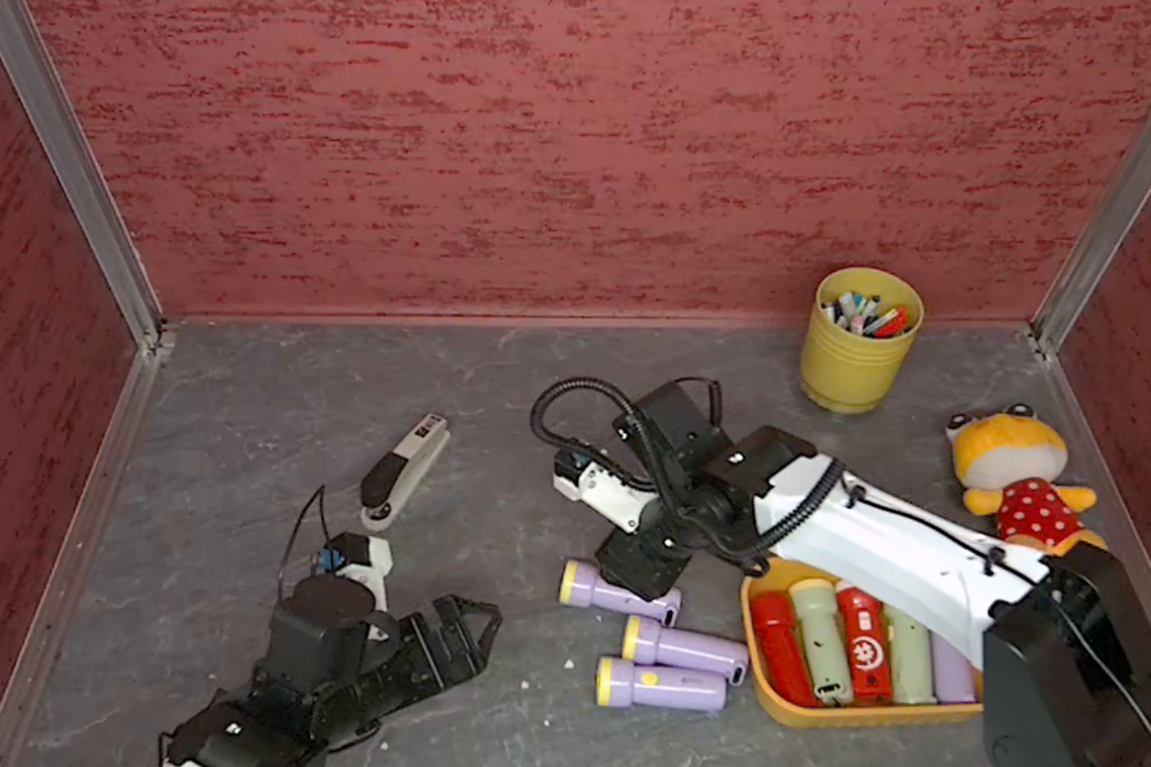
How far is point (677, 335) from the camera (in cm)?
122.5
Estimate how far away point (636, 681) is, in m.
0.887
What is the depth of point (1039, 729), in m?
0.490
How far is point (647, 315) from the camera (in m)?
1.264
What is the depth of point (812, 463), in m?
0.643
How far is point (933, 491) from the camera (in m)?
1.077
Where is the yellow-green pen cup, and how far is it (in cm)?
(860, 330), 105.0 cm
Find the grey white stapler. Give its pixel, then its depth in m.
(423, 446), 1.067 m
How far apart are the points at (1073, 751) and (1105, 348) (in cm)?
83.1
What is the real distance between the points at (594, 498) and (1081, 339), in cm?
77.3
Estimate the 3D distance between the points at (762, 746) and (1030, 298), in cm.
72.0
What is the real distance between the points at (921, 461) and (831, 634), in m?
0.288
